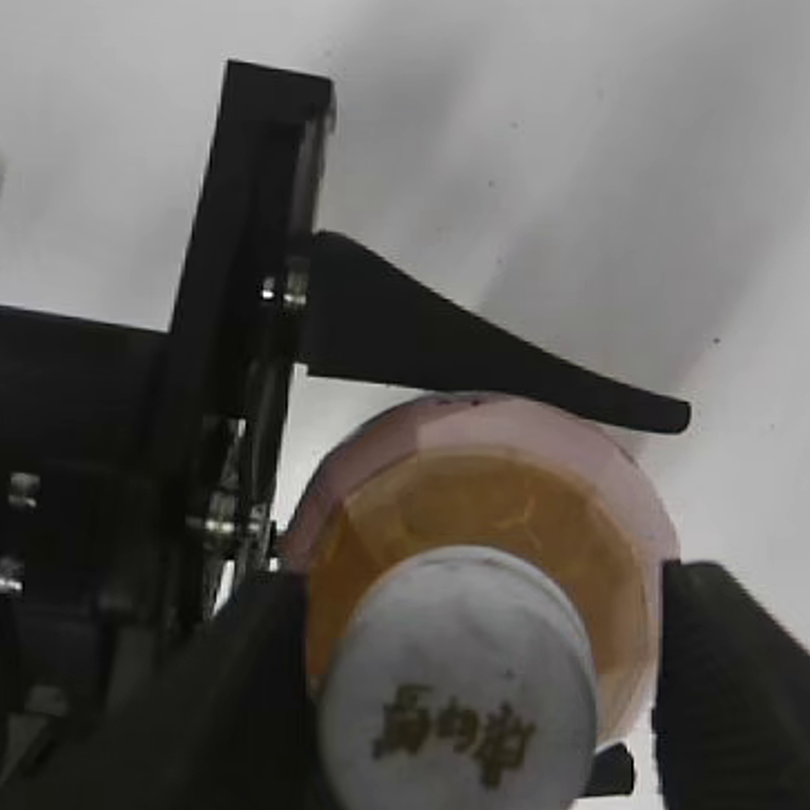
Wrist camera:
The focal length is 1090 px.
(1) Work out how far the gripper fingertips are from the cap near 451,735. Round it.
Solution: roughly 0.01 m
